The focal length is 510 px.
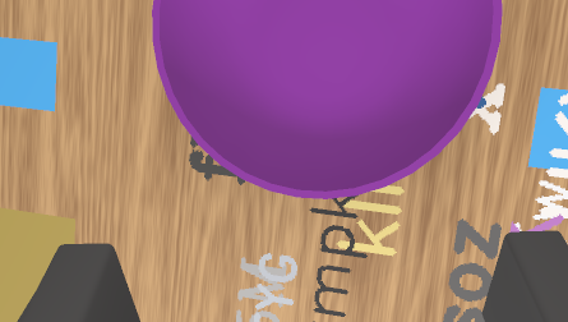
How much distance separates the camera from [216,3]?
21.3 cm

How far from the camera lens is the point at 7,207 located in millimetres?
256

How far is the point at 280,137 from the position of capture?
0.700 ft

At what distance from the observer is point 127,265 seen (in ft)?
0.81

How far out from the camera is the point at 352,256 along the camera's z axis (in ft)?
0.73

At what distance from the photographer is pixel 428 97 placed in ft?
0.65

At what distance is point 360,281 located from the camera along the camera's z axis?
222 millimetres

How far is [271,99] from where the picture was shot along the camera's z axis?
0.22 metres
